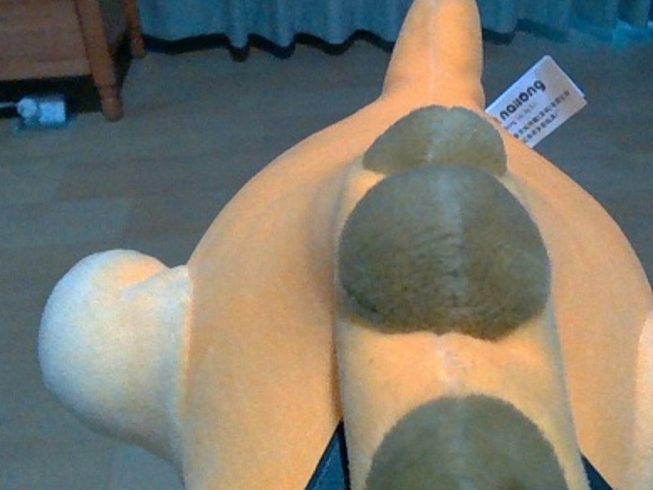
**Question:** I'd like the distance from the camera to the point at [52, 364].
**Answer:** 16.5 cm

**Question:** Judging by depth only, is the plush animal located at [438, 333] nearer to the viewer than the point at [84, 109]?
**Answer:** yes

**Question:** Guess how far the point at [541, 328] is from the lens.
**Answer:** 7.4 cm

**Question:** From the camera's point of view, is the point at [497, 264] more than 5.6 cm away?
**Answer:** yes

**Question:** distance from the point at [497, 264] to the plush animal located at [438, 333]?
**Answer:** 1.0 cm

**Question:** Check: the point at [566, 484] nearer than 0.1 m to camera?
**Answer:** yes

